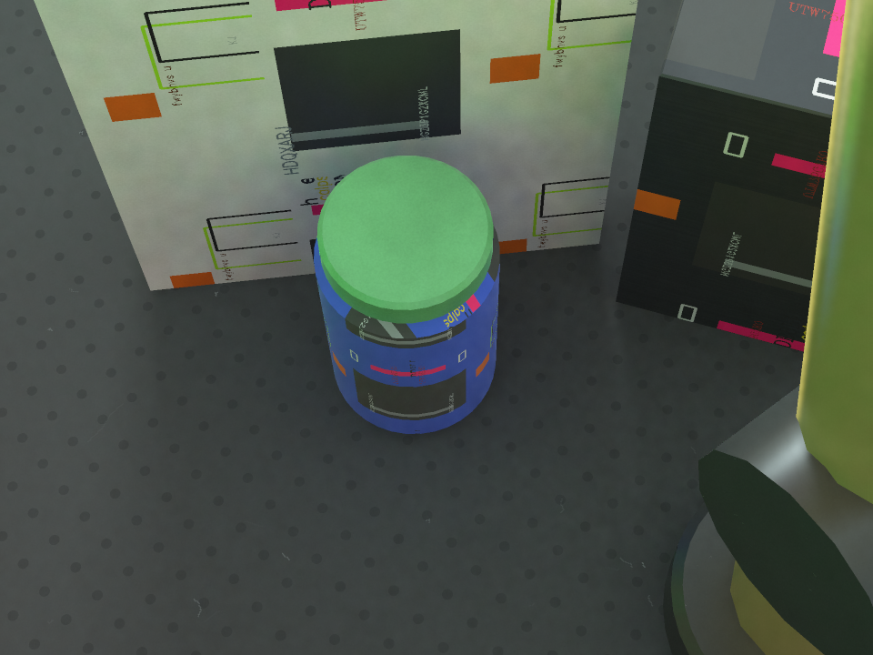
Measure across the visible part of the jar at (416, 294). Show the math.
Real size ≈ 6.6 cm
Opposite edges: (319, 294), (497, 294)
Size in the image = 497 - 319 = 178 px
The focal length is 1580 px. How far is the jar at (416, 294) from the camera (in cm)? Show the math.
Distance from the camera = focal length × real size / size in the image = 1580 × 6.6 / 178 = 58.6 cm
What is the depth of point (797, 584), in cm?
48.1
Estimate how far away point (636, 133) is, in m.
0.73
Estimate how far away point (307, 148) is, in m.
0.61
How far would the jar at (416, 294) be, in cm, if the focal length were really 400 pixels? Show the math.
Distance from the camera = focal length × real size / size in the image = 400 × 6.6 / 178 = 14.8 cm
